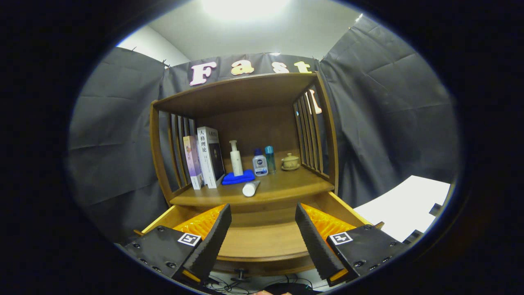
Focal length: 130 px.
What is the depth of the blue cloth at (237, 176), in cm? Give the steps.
True size ≈ 13.0 cm
Edge pixels: (223, 179), (254, 174)
Size in the image = sqrt((254 - 223)^2 + (179 - 174)^2) = 31 px
Distance = focal length * true size / size in the image = 130 * 13.0 / 31 = 54.5 cm
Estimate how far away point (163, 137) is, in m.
0.824
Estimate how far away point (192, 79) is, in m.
0.995
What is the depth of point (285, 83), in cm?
37.9
